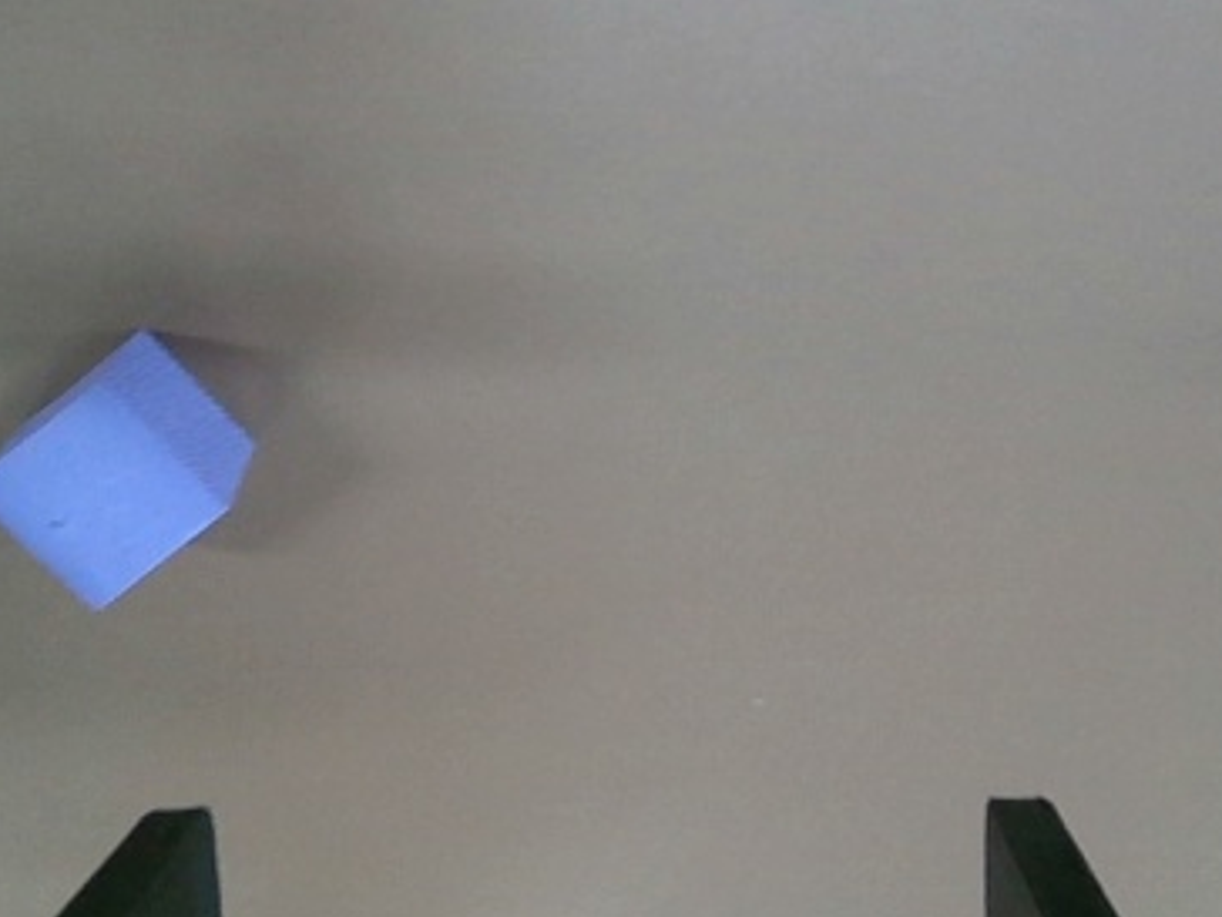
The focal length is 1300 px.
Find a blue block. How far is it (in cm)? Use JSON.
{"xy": [132, 461], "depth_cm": 42.9}
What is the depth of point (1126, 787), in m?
0.605
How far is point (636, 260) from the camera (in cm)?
49.3
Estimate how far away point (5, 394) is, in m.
0.475
